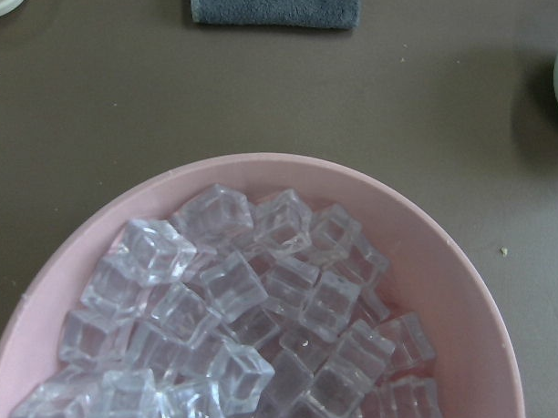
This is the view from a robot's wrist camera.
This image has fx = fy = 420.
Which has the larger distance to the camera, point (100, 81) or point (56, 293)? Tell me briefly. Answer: Point (100, 81) is the farther one.
